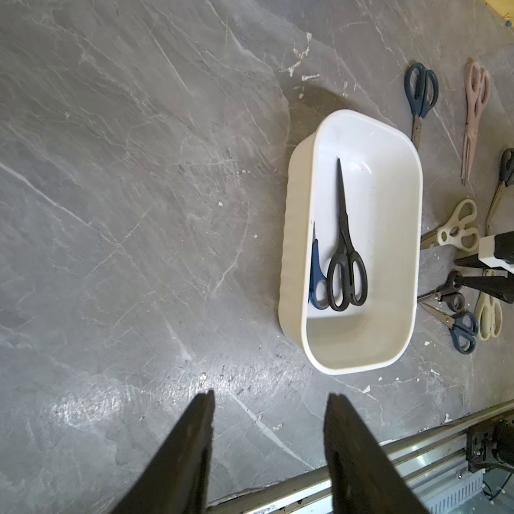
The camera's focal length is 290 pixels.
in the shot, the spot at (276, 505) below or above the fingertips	Below.
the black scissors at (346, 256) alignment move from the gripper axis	Right 10 cm, down 8 cm.
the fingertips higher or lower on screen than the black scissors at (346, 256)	Lower.
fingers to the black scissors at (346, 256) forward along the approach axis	25 cm.
